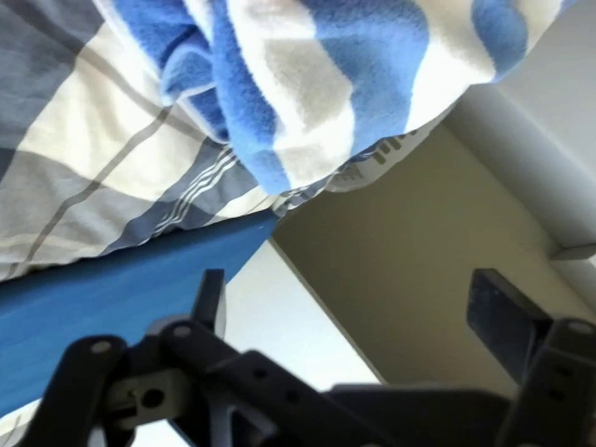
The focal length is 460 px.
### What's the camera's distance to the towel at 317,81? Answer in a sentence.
The z-distance from the camera to the towel at 317,81 is 10.6 inches.

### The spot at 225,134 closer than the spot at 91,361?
no

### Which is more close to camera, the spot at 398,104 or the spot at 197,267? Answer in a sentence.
Of the spot at 398,104 and the spot at 197,267, the shallower in depth is the spot at 398,104.

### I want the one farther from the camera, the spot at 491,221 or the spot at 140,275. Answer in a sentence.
Of the spot at 491,221 and the spot at 140,275, the one with the larger depth is the spot at 491,221.

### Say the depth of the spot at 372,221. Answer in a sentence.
In camera coordinates, the spot at 372,221 has a depth of 76.3 inches.

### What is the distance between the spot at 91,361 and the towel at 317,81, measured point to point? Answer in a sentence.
The towel at 317,81 lies at a distance from the spot at 91,361 of about 8.4 inches.

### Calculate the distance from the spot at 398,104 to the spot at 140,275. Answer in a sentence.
The spot at 398,104 and the spot at 140,275 sit about 15.2 inches from each other.

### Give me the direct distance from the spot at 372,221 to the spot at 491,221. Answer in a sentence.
A string stretched from the spot at 372,221 to the spot at 491,221 would measure 17.8 inches.

